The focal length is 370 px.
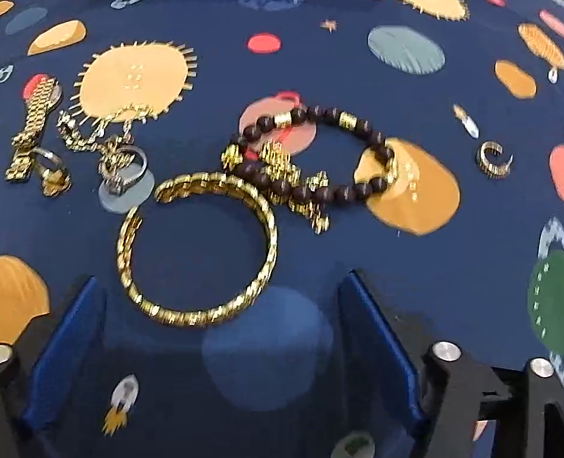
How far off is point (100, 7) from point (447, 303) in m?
0.29

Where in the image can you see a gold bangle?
(197, 252)

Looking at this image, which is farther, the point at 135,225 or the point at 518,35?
the point at 518,35

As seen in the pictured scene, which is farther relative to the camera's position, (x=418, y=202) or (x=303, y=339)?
(x=418, y=202)

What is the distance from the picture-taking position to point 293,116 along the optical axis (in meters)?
0.16

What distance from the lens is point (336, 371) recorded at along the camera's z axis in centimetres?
11.4

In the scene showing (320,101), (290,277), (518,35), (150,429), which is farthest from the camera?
(518,35)

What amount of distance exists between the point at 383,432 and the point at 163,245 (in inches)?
4.02

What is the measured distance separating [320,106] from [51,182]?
0.427ft

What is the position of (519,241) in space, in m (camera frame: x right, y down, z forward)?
(0.105, 0.009, 0.138)

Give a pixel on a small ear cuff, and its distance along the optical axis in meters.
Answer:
(491,159), 0.158 meters

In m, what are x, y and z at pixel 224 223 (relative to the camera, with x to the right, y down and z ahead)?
(-0.022, -0.002, 0.137)

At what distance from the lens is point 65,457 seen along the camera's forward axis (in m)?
0.09

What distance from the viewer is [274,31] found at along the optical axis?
0.645ft

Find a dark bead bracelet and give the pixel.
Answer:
(315, 152)

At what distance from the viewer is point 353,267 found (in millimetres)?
131

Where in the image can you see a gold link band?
[31,135]

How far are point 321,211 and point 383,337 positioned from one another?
6.4cm

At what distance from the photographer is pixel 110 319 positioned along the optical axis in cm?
11.6

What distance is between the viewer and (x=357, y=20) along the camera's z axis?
20.8cm

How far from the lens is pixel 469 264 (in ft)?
0.44

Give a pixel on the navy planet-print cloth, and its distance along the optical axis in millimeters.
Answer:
(221, 51), 186 millimeters
